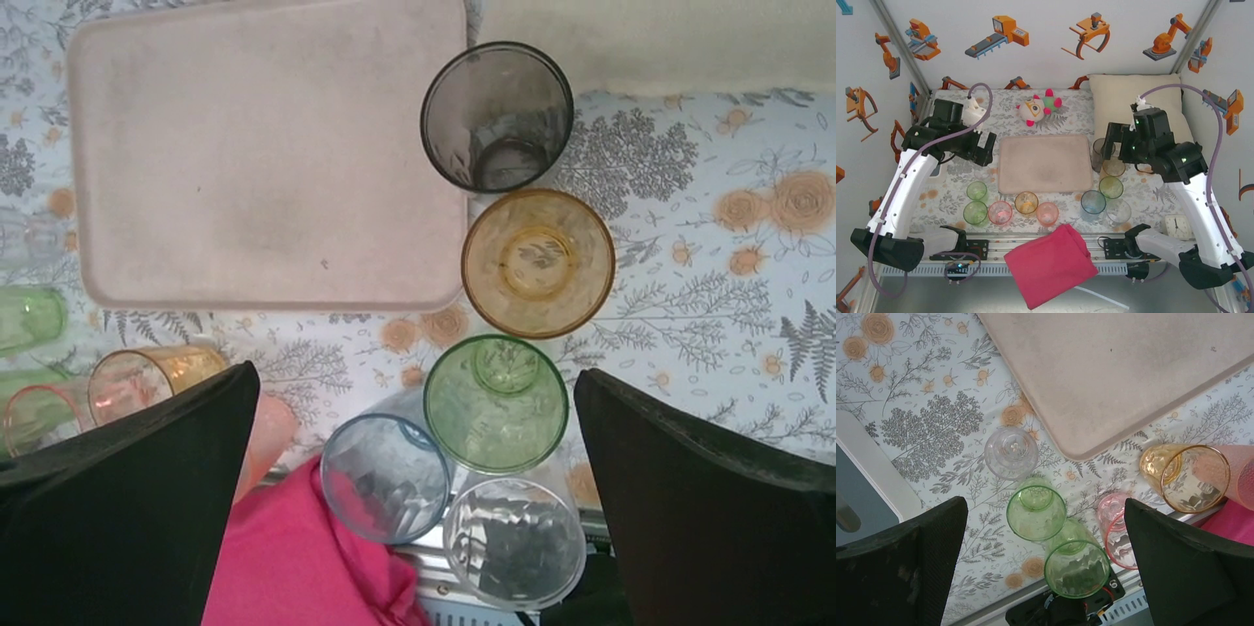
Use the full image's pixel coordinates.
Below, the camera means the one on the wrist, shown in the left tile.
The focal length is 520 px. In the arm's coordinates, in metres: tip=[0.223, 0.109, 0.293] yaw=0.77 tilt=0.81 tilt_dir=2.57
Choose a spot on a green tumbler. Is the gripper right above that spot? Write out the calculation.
Green tumbler: pixel (496, 400)
Where the gripper would land: (498, 306)
Offset right in the picture ≈ 0.010 m
Offset up in the picture ≈ -0.046 m
Picture right, in the arm's axes = (cos(yaw), sin(yaw)) = (cos(0.77), sin(0.77)) = (0.718, 0.696)
Picture up, in the arm's axes = (-sin(yaw), cos(yaw)) = (-0.696, 0.718)
Move = offset right × picture right + offset up × picture up = 0.010 × (0.718, 0.696) + (-0.046) × (-0.696, 0.718) = (0.039, -0.026) m
New position = tip + move = (0.223, 0.109) + (0.039, -0.026) = (0.262, 0.083) m
Distance to move = √(0.039² + (-0.026)²) = 0.047 m
Lined up (within 0.02 m)? 0.047 ≥ 0.02, so no
